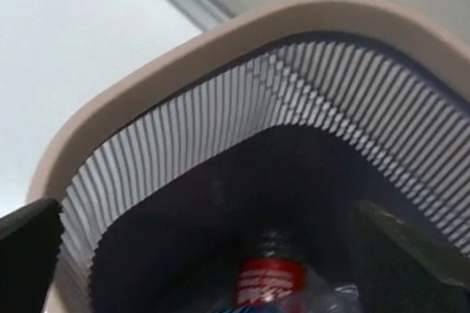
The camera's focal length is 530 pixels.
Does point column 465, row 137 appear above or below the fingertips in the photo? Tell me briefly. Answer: Point column 465, row 137 appears above the fingertips in the photo.
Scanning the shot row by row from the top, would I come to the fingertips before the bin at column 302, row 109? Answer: No.
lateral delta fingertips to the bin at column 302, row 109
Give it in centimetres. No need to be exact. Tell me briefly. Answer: Approximately 6 cm to the right.
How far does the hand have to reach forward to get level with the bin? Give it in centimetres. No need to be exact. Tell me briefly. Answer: 17 cm or so.
